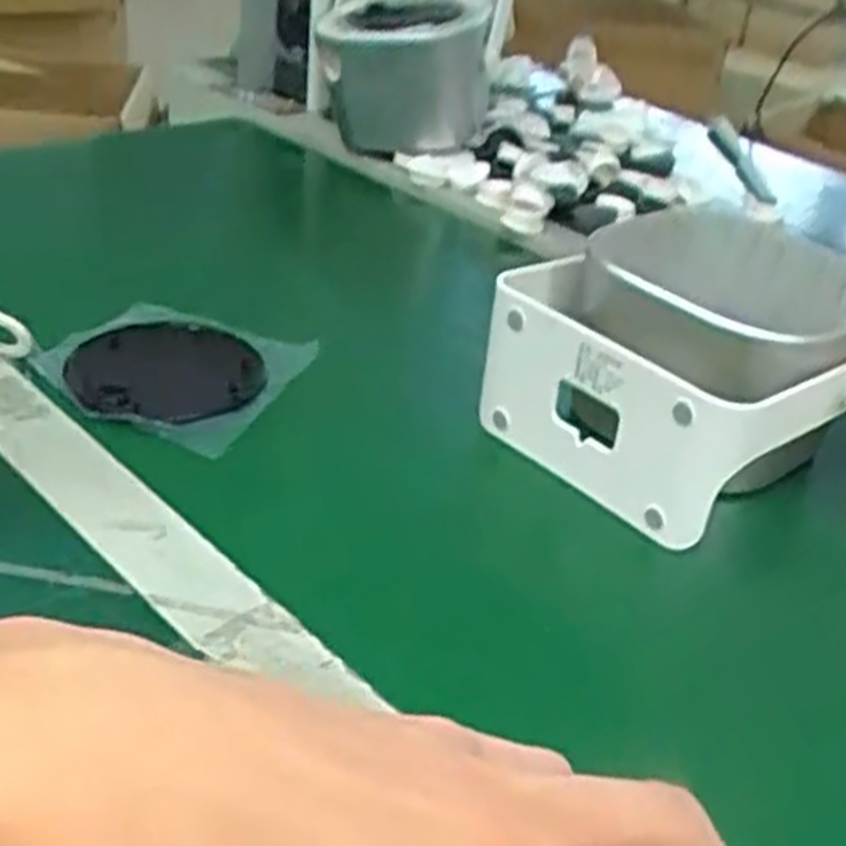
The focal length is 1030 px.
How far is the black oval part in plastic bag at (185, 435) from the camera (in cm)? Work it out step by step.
Edge pixels: (34, 353), (268, 406)
True span ≈ 13.4 cm
Span in pixels = sqrt((268 - 34)^2 + (406 - 353)^2) = 240 px
Depth = focal length * true span / span in pixels = 1030 * 13.4 / 240 = 57.5 cm
